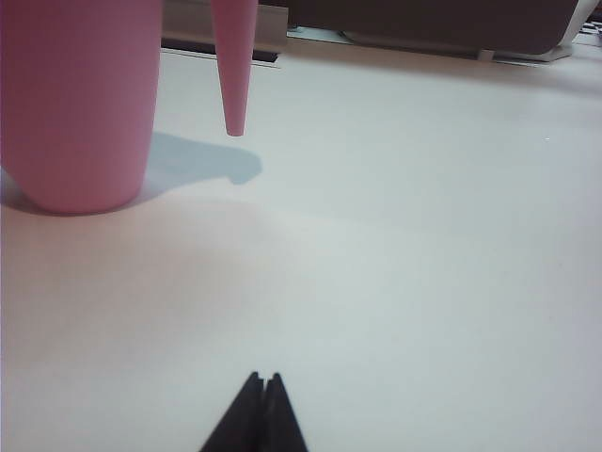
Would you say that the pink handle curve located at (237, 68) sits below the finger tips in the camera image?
no
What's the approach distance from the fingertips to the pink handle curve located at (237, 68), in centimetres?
23.1 cm
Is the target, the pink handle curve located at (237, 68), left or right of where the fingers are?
left
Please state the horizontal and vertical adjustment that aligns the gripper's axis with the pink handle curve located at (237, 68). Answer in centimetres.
4.1 cm to the left, 2.2 cm up
